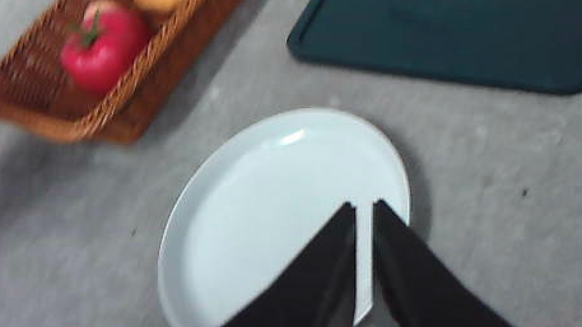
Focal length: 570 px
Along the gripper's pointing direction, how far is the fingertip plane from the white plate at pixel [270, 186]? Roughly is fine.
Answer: The white plate at pixel [270, 186] is 268 millimeters ahead.
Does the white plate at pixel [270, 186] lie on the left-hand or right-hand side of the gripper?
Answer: Hmm, left.
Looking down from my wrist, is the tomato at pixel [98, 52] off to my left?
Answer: Yes
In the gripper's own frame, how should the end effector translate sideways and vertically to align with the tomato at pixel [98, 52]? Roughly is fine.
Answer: The sideways and vertical offset from the gripper's axis to the tomato at pixel [98, 52] is 227 millimeters left and 84 millimeters down.
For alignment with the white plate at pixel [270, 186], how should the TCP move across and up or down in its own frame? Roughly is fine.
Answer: To center the white plate at pixel [270, 186] on the tool axis, the gripper moves 69 millimeters left and 156 millimeters down.
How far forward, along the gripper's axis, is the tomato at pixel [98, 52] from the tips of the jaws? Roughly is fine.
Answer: 369 millimeters in the pointing direction.
